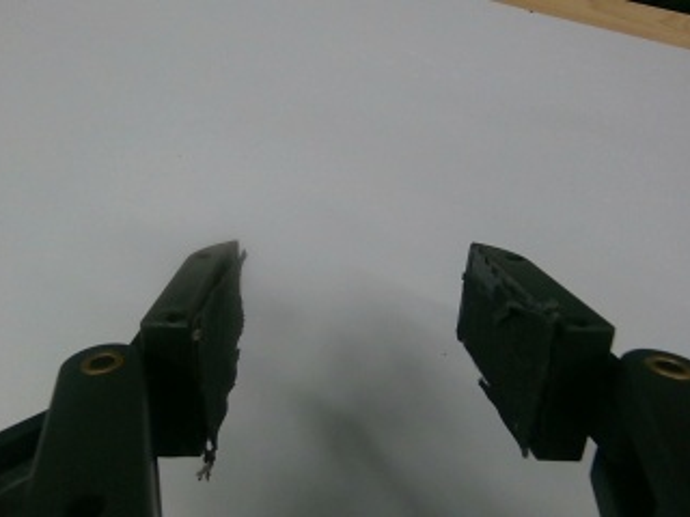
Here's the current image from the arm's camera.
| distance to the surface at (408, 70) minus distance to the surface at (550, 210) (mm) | 54 |
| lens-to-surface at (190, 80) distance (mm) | 224 |
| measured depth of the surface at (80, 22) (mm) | 240 |
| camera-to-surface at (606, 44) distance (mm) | 277 |
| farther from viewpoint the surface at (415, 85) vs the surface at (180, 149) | surface at (415, 85) |
